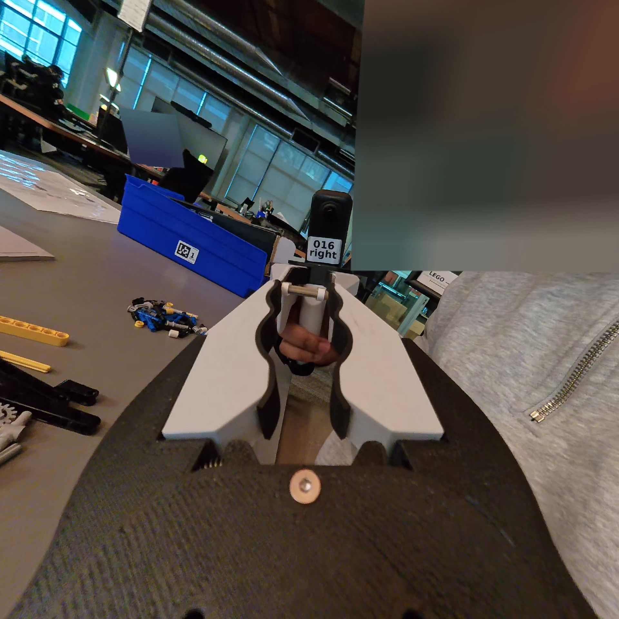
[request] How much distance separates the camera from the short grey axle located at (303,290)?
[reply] 16 cm
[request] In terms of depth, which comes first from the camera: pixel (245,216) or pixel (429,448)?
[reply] pixel (429,448)
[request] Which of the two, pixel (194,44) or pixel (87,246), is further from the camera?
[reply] pixel (194,44)
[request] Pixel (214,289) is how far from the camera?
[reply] 47 cm
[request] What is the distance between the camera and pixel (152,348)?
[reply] 25 cm
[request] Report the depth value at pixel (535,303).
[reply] 19 cm
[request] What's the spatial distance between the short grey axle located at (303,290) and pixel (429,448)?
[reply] 11 cm
